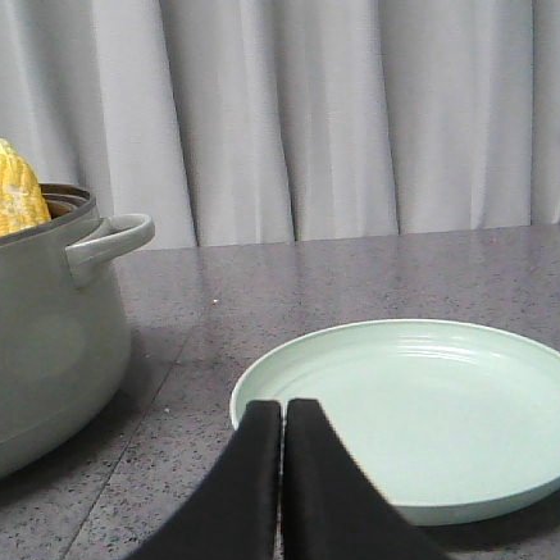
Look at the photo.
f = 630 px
Is the gripper more to the left than the green plate near (427, 410) is?
yes

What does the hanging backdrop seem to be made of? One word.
Fabric

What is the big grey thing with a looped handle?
A cooking pot

What is the projected distance from the fingertips to the green plate near (427, 410) along the approach direction in cm? Number only.
21.9

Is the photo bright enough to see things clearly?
Yes, the scene is evenly lit and easy to see.

